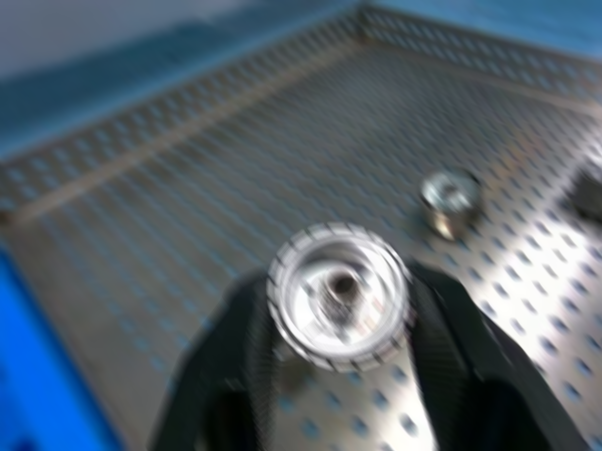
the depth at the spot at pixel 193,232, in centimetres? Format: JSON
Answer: {"value_cm": 28.6}
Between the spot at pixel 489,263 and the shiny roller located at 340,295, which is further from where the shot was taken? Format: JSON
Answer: {"value": "spot at pixel 489,263"}
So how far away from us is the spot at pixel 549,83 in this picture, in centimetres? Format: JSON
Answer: {"value_cm": 38.7}
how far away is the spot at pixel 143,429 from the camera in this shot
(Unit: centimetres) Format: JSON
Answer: {"value_cm": 19.8}
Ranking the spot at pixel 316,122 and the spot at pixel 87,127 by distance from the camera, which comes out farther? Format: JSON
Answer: {"value": "spot at pixel 316,122"}
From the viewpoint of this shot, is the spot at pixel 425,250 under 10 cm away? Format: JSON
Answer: {"value": false}
